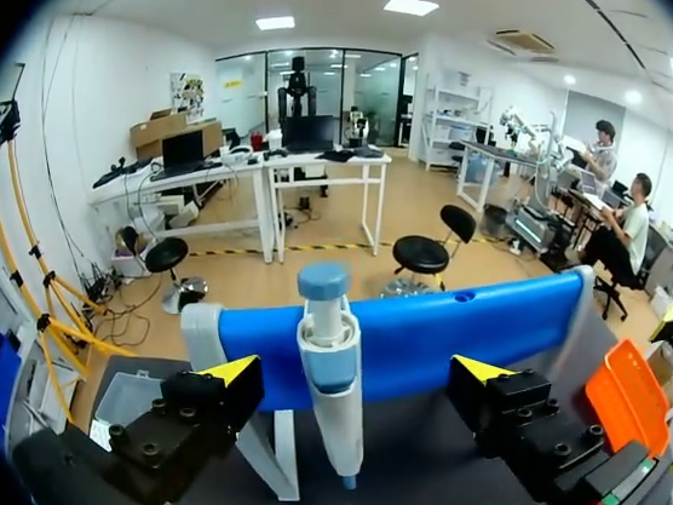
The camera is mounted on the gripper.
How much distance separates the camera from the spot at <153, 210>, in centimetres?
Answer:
209.7
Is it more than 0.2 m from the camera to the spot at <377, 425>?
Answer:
yes
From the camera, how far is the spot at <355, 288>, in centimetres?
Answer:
166.4
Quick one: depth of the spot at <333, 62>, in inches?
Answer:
168.0
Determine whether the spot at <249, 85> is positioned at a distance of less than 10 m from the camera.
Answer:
yes
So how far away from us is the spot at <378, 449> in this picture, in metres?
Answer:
0.261
